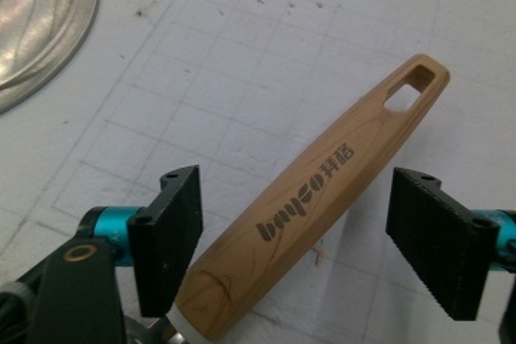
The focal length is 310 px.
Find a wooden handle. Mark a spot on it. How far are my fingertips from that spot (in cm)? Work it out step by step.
Where the fingertips would meet: pixel (291, 192), depth ≈ 11.4 cm
Wooden handle: pixel (313, 197), depth ≈ 9.7 cm
Ahead = object depth - fingertip depth = 9.7 - 11.4 = -1.7 cm
Right of the fingertips ≈ 0.5 cm
Down from the fingertips ≈ 0.0 cm
Distance = sqrt(ahead^2 + right^2 + down^2) = sqrt((-1.7)^2 + 0.5^2 + 0.0^2) = 1.8 cm
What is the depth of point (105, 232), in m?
0.071
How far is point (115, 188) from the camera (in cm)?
12.0
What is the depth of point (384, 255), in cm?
11.2
